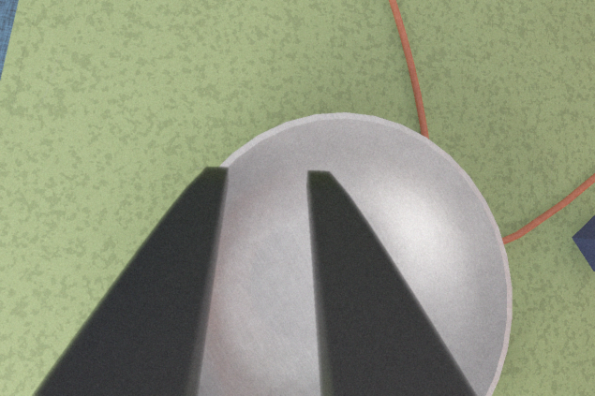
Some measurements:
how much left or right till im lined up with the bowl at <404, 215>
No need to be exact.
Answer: Close to 3 in to the right.
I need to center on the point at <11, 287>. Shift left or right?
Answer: Easy: left.
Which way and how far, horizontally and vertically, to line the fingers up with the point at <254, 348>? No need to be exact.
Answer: 0 in to the left and 7 in down to line up with the point at <254, 348>.
